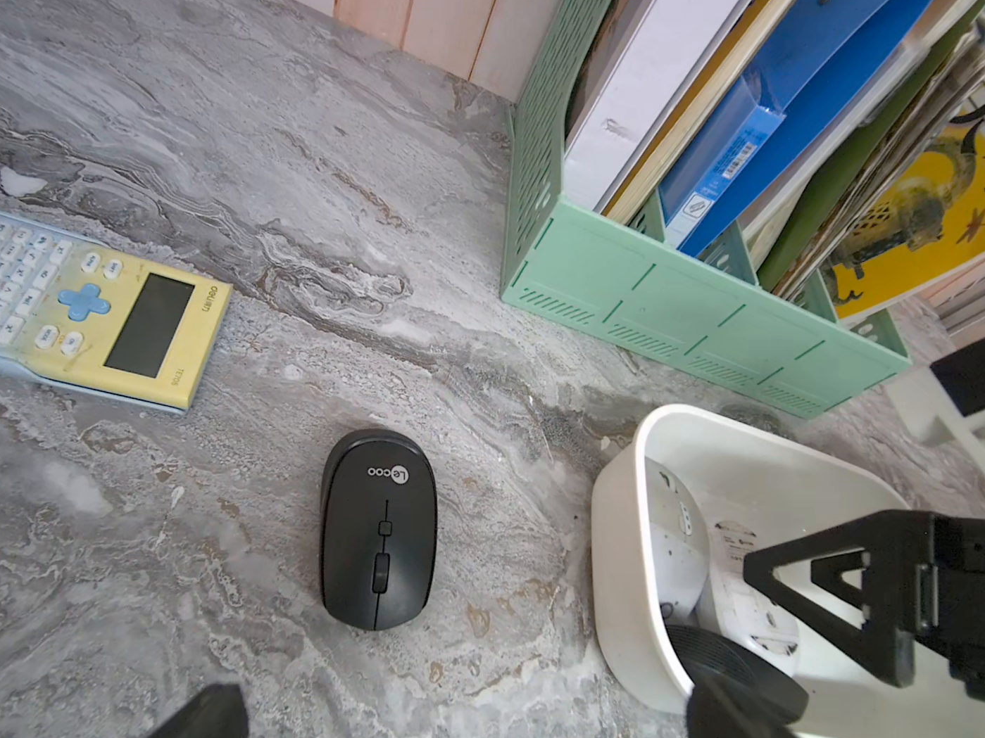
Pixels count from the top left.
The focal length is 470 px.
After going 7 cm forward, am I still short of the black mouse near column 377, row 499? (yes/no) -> Yes.
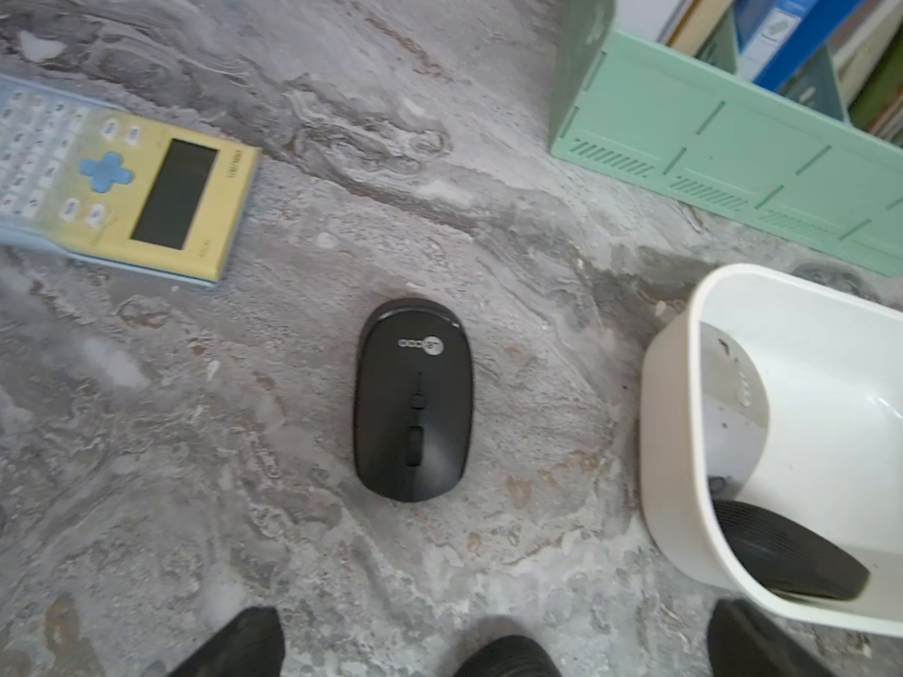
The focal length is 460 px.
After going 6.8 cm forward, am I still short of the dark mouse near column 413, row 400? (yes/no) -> Yes.
